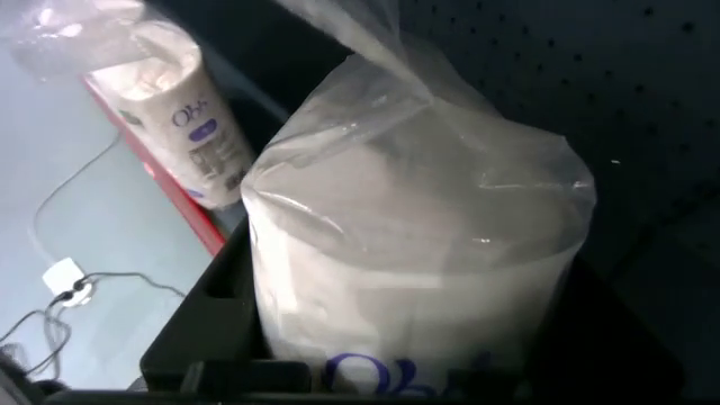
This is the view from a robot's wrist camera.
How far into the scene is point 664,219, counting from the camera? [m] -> It's roughly 0.301 m from the lens.
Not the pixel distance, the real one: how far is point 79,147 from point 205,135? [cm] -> Around 154.8 cm.
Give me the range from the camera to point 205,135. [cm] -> Point 205,135 sits about 29.7 cm away.
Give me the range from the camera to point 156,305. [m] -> That's 1.241 m.
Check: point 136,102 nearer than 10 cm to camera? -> no
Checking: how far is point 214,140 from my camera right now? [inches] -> Roughly 12.1 in from the viewpoint.
